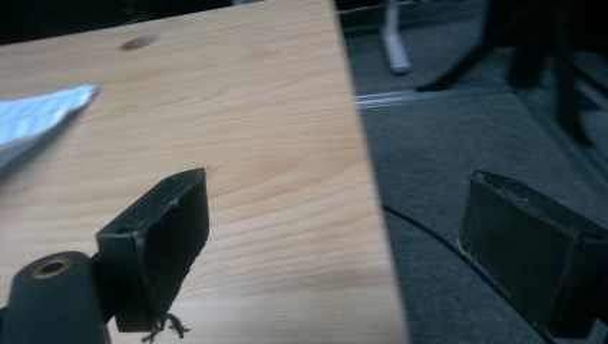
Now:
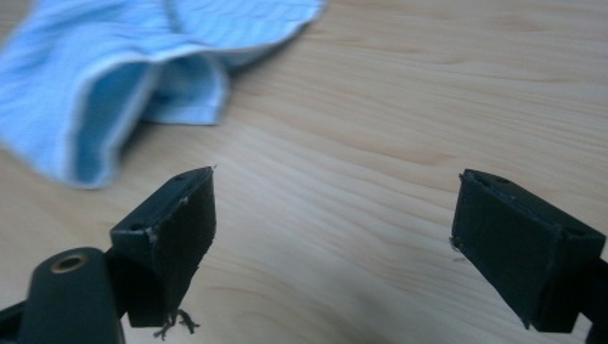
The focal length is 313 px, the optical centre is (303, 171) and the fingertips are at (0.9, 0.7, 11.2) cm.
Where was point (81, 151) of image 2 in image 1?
out of view
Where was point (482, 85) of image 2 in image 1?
[240, 104]
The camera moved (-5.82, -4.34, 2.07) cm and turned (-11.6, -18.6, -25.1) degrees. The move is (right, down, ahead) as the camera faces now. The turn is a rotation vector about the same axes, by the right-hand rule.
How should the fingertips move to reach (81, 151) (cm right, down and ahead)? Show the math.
Same point in image 1: out of view, so can't triangulate
Estimated depth ≈ 18.7 cm
Right of the camera = (x − centre x) × depth ÷ focal length = (81 − 303) × 18.7 ÷ 313 = -13.3 cm
Down from the camera = (y − centre y) × depth ÷ focal length = (151 − 171) × 18.7 ÷ 313 = -1.2 cm
From the fingertips = (right, down, depth) − fingertips = (-13.3, -1.2, 18.7) − (0.9, 0.7, 11.2) = (-14.2, -1.9, 7.5) cm
Between the fingers? no
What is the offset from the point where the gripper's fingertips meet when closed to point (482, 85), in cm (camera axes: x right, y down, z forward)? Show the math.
Same point in image 1: (240, 104)
Lens distortion: small
Without the rotation = (240, 104) rotated by (11.6, 18.6, 25.1) degrees = (391, 35)
Disparity in x = 391 − 482 = -91 px
Pixels from centre = 391 − 303 = 88 px
Depth = (focal length × move right − pixels from centre × move ahead) ÷ disparity = (313 × (-5.82) − 88 × 2.07) ÷ (-91) = (-1821.66 − 182.16) ÷ (-91) = -2003.82 ÷ (-91) = 22.0 cm
Right of the camera = (x − centre x) × depth ÷ focal length = (482 − 303) × 22.0 ÷ 313 = 12.6 cm
Down from the camera = (y − centre y) × depth ÷ focal length = (85 − 171) × 22.0 ÷ 313 = -6.0 cm
From the fingertips = (right, down, depth) − fingertips = (12.6, -6.0, 22.0) − (0.9, 0.7, 11.2) = (11.7, -6.7, 10.8) cm
Between the fingers? no
